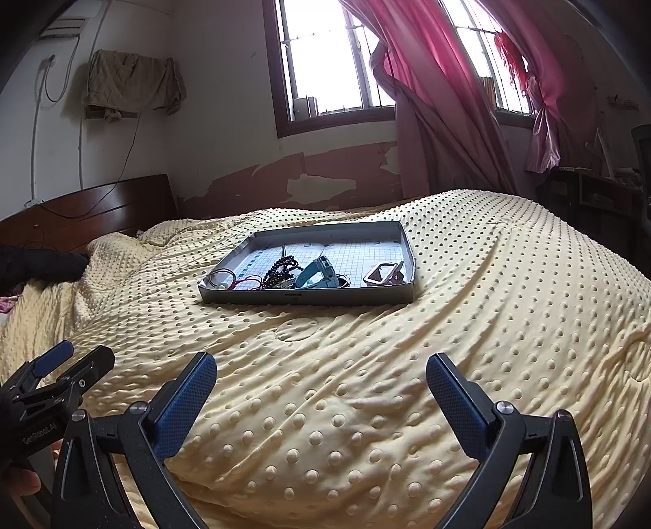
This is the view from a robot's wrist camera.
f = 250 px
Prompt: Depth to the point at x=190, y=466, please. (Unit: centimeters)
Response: 15.2

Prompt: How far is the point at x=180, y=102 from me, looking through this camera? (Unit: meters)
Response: 1.185

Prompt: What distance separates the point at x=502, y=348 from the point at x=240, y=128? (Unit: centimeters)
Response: 155.3

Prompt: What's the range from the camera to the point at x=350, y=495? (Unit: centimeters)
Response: 12.9

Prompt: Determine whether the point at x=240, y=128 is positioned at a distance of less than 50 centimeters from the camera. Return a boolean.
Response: False

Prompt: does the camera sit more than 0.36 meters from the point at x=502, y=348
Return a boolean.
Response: False

